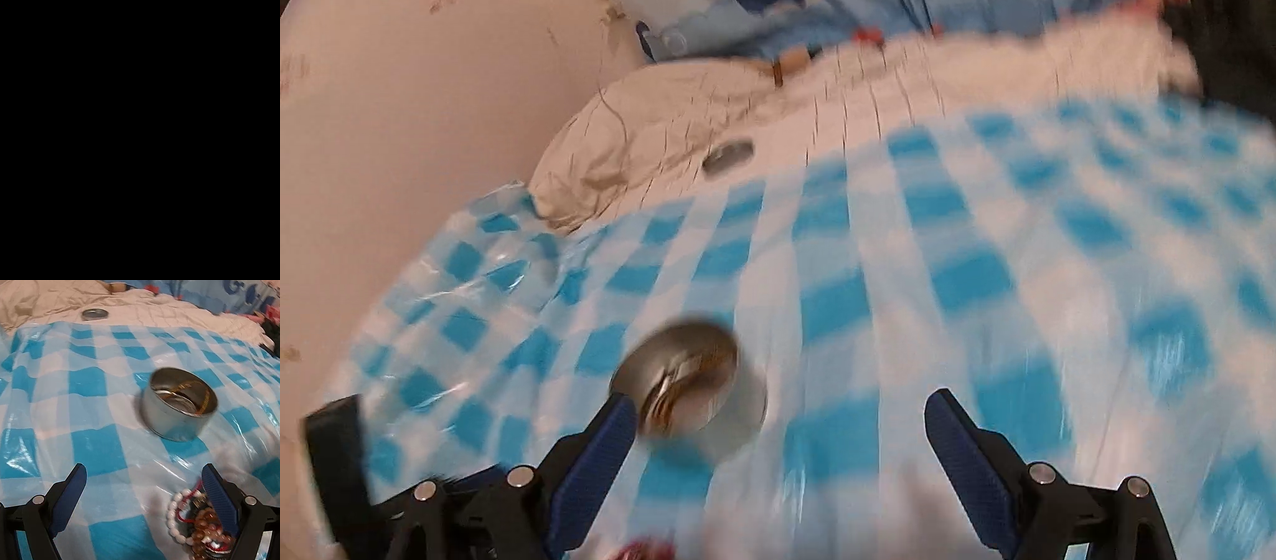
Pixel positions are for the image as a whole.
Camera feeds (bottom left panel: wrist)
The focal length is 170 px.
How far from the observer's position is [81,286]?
62.7 centimetres

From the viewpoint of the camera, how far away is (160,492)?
0.532 feet

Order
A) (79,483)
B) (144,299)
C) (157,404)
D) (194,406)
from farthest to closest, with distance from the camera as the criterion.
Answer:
(144,299) → (194,406) → (157,404) → (79,483)

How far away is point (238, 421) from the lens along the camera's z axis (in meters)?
0.229

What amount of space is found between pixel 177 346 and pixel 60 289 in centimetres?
66.9

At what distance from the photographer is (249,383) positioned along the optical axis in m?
0.323

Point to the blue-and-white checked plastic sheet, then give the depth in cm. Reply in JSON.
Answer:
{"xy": [95, 440], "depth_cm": 18.1}

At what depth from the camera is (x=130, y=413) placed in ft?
0.716

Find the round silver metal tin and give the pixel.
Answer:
[179, 407]

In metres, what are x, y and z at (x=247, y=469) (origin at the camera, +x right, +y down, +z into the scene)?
(0.146, 0.067, 0.189)

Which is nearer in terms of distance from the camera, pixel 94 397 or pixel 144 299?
pixel 94 397

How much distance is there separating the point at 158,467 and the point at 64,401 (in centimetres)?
14.1

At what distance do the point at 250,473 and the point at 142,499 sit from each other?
15.1 cm

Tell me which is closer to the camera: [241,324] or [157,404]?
[157,404]

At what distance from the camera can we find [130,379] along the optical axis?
26.4 cm

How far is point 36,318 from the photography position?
45.6 cm

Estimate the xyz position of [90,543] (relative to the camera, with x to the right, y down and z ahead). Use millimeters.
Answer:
(-43, 105, 110)

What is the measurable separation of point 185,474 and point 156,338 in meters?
0.361

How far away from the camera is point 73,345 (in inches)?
11.70
